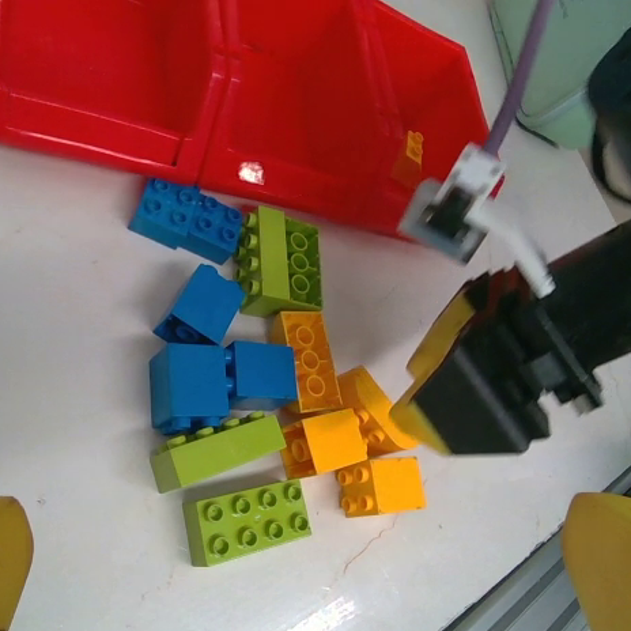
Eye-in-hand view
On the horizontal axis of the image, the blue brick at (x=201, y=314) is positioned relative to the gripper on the left.
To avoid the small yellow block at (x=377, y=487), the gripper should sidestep left.
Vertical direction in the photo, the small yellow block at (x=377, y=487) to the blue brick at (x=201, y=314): up.
